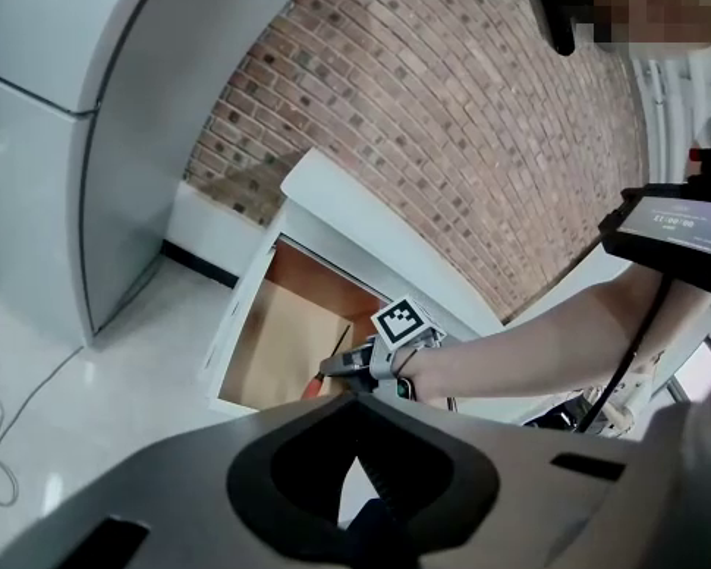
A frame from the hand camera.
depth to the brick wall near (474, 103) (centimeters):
66.5
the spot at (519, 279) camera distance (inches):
51.7
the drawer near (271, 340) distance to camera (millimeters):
408
